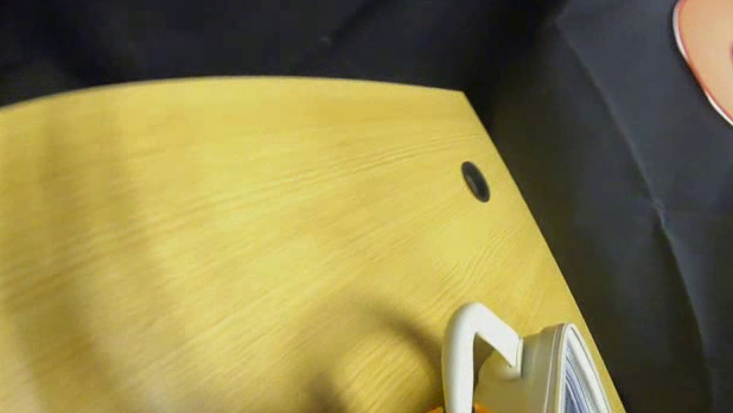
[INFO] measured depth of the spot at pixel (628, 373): 48.6 cm
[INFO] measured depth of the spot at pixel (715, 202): 36.5 cm
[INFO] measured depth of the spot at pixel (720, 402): 37.0 cm
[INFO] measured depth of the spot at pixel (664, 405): 44.6 cm
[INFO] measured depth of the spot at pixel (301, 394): 15.2 cm
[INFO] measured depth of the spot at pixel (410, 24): 53.8 cm
